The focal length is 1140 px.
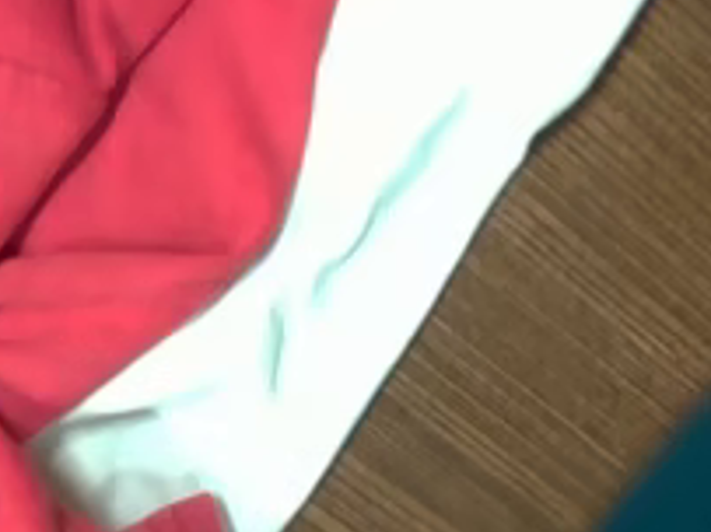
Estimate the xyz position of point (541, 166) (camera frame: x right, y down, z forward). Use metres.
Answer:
(0.042, -0.022, 0.259)

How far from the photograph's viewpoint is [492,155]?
252mm

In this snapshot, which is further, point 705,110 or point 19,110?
point 705,110

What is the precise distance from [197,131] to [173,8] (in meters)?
0.03

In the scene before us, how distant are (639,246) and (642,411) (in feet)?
0.12

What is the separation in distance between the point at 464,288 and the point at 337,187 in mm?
37

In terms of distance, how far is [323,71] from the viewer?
245 millimetres

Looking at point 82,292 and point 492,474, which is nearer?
point 82,292

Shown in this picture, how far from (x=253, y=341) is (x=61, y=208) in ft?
0.15

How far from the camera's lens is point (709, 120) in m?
0.26

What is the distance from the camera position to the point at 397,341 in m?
0.25

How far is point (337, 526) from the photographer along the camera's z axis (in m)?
0.25

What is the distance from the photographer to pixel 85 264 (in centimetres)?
23.1

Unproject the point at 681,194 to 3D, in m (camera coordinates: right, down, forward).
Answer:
(0.074, -0.016, 0.260)

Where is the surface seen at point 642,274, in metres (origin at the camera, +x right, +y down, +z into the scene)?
(0.065, 0.002, 0.258)

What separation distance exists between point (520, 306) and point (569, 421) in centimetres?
2.9

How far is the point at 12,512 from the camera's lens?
0.22 m

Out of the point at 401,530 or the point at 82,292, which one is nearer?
the point at 82,292

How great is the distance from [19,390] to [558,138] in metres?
0.13

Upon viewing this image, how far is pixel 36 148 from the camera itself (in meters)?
0.23

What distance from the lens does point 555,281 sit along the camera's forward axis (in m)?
0.26
